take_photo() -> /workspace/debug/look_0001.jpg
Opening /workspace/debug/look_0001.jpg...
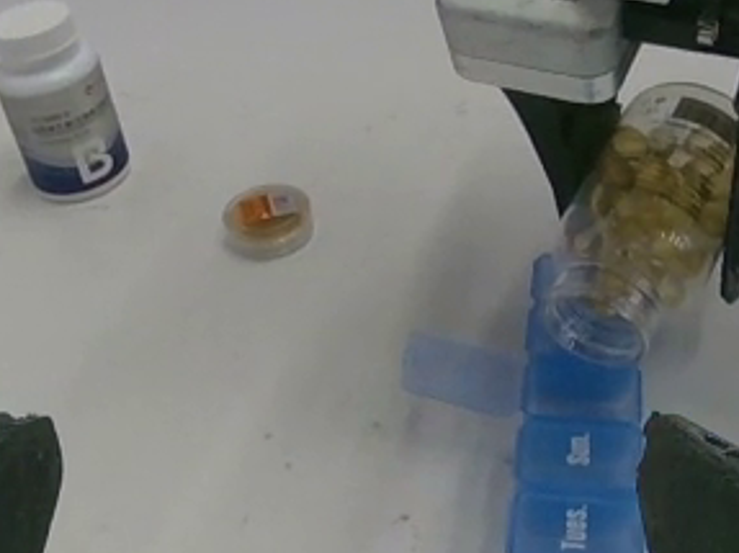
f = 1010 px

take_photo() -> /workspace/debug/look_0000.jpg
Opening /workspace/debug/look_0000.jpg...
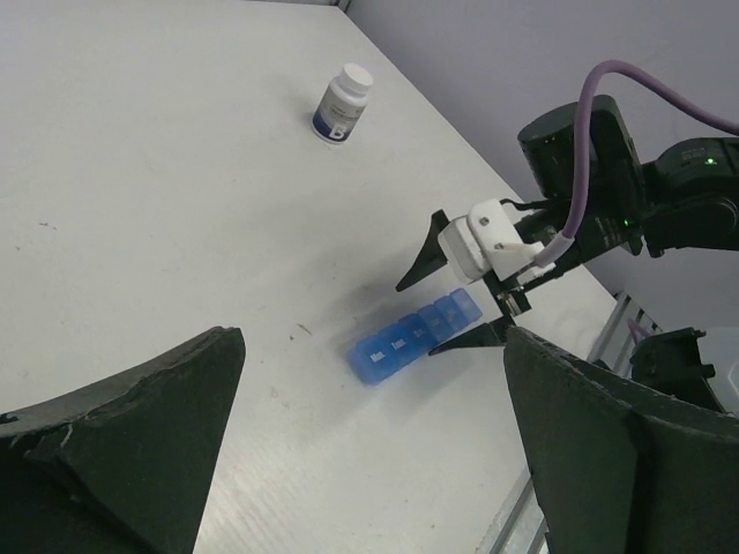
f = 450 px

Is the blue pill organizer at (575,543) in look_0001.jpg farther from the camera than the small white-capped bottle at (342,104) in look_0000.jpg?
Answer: Nope
